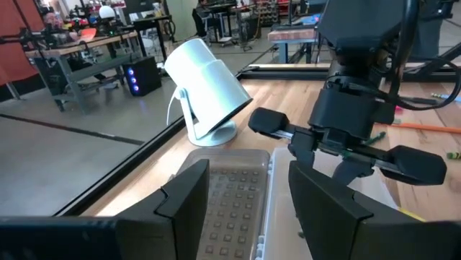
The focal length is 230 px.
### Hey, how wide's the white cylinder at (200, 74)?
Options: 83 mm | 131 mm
83 mm

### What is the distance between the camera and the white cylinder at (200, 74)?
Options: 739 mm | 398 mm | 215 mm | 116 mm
398 mm

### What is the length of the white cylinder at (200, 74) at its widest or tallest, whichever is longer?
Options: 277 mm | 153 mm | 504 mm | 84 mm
153 mm

